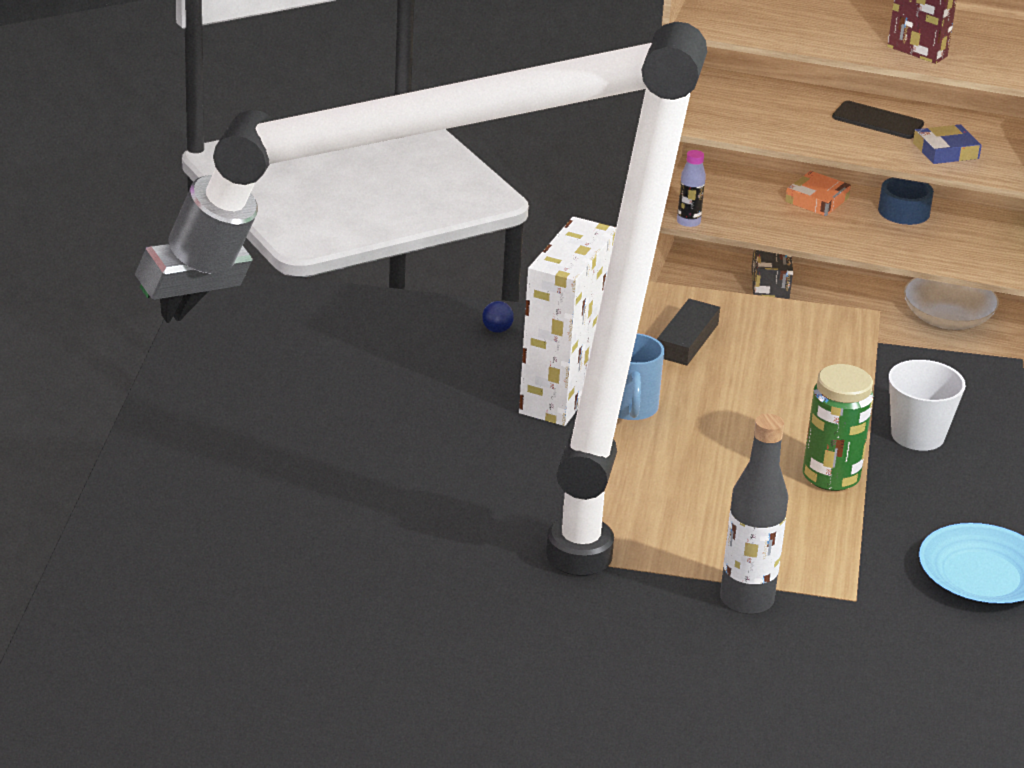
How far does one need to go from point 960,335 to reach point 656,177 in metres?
2.192

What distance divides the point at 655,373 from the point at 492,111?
23.93 inches

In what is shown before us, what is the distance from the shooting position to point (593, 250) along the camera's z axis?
2990 mm

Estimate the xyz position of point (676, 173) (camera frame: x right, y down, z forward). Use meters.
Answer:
(0.304, -0.389, 4.683)

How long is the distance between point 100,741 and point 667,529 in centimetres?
70.9

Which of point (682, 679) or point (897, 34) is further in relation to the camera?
point (897, 34)

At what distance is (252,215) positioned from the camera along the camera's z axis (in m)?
2.654

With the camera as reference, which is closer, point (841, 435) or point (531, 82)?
point (531, 82)

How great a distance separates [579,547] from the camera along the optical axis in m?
2.781

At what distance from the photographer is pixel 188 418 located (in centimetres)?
301.6

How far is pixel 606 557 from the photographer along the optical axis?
2.795 m

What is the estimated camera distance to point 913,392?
121.04 inches

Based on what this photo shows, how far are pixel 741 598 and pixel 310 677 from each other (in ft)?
1.567

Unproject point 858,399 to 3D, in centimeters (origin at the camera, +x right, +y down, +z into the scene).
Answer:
(39.4, 1.8, 288.8)

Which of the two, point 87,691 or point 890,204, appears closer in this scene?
point 87,691

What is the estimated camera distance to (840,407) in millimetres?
2889

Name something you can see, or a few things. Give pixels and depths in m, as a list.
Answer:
- plate [976,561]: 2.852 m
- box [562,318]: 2.965 m

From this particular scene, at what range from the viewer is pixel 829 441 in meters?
2.916
